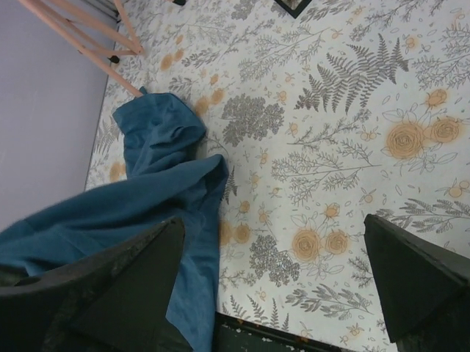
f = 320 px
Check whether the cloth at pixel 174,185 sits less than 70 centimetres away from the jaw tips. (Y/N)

Y

